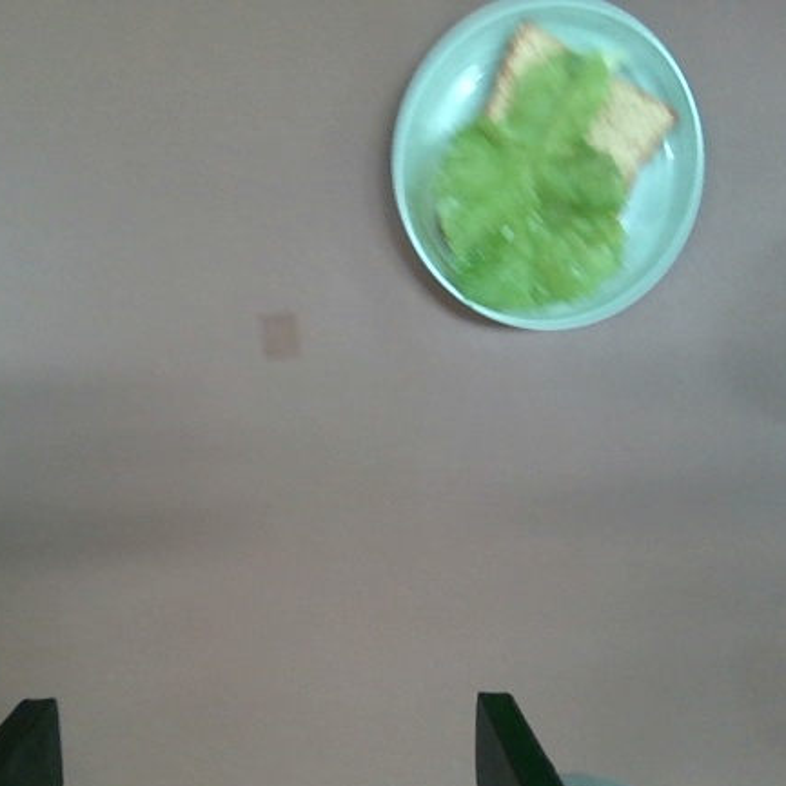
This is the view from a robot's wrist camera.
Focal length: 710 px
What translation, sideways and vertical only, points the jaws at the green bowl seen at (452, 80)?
Right by 0.096 m, then up by 0.266 m.
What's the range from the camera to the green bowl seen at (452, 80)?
~0.442 m.
